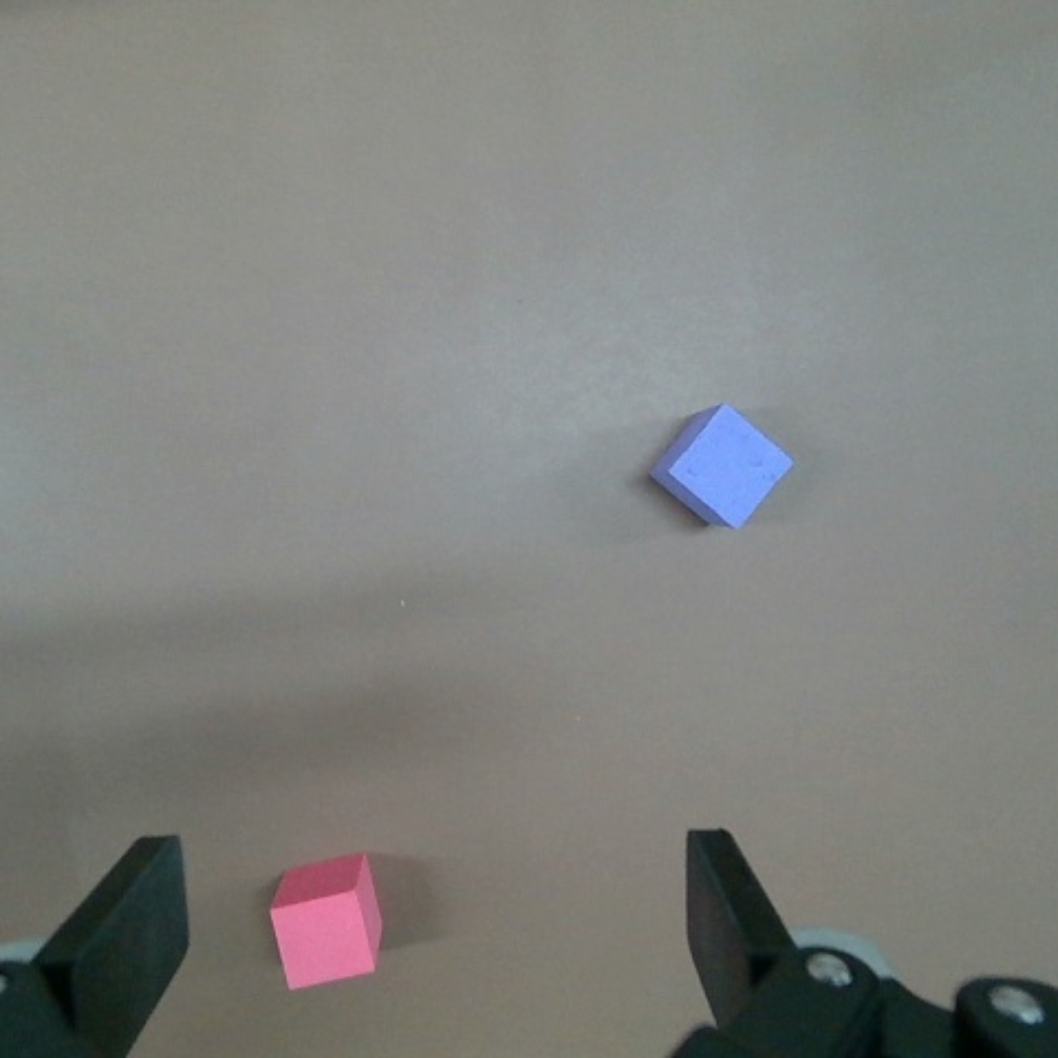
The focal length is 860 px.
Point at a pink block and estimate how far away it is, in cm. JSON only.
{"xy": [325, 913], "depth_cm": 57.2}
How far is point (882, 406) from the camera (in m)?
0.613
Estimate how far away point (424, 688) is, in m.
0.622
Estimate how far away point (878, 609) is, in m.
0.623
